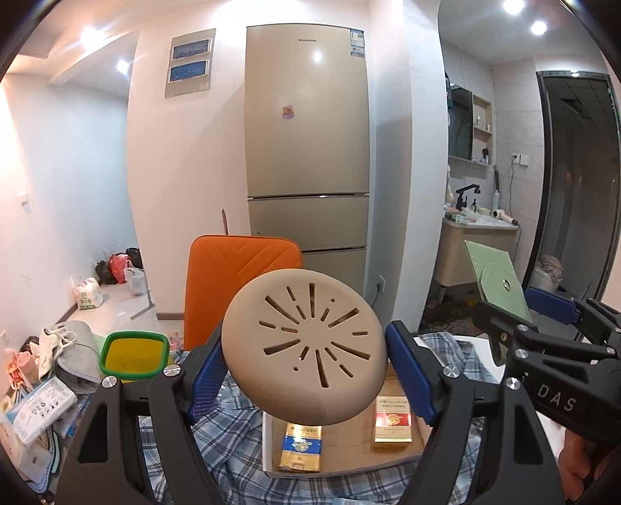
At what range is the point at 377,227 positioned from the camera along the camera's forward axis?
1.518m

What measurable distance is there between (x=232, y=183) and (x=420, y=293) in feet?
4.383

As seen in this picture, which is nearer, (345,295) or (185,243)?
(345,295)

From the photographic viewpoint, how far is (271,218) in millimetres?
971

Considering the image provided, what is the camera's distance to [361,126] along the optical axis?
2.864ft

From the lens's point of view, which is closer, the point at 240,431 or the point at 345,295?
the point at 345,295

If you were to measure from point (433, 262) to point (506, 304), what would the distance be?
1.282 m

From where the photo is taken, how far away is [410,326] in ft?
4.726

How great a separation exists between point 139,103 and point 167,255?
111.4cm

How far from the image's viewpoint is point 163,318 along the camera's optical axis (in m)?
1.653

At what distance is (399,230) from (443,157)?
18.96 inches

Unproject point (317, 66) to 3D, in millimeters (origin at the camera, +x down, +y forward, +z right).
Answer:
(-794, 744, 34)

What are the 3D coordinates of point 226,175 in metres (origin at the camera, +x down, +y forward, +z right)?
(-0.514, 1.338, -0.506)

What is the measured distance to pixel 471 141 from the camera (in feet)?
4.431

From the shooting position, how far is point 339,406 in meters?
0.079

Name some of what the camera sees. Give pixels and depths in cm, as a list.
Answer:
- green-rimmed yellow container (134, 356): 33.7 cm
- round beige disc (307, 346): 9.6 cm
- open cardboard box (349, 447): 26.6 cm
- blue plaid cloth (233, 427): 28.1 cm
- gold fridge (307, 136): 86.2 cm

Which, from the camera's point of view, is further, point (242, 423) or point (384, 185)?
point (384, 185)

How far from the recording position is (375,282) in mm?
1611
